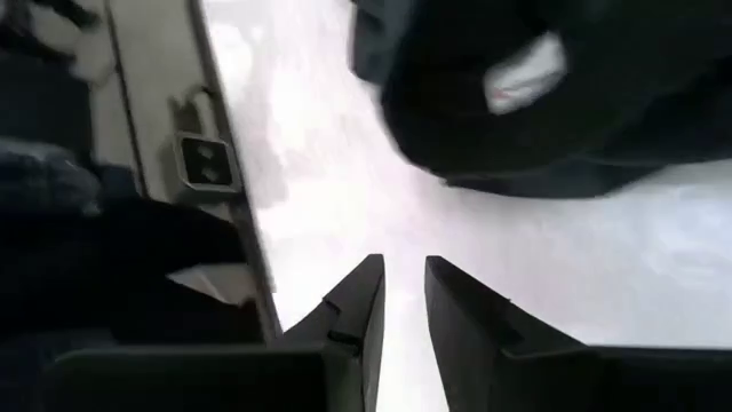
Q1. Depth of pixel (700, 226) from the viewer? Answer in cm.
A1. Roughly 14.4 cm from the viewpoint.

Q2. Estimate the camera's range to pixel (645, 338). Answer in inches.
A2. That's 6.0 in.

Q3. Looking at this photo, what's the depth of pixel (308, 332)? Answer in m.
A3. 0.062 m, roughly.

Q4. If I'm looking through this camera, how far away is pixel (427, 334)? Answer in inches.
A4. It's 8.0 in away.

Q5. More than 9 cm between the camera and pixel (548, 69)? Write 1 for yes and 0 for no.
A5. 1

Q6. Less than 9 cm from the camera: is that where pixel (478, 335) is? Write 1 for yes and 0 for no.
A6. 1

